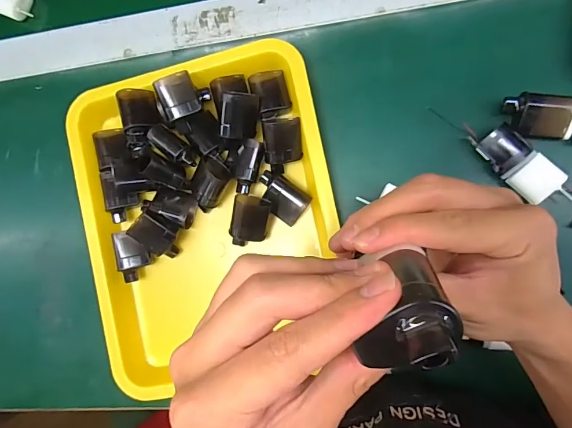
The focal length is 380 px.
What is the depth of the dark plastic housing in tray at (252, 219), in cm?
38.3
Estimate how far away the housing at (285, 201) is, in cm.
38.7
